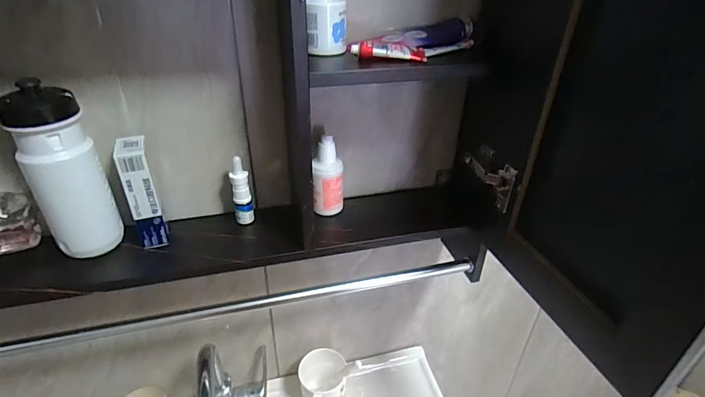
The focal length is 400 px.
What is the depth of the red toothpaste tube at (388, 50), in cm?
43.3
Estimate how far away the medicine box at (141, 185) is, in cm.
48.4
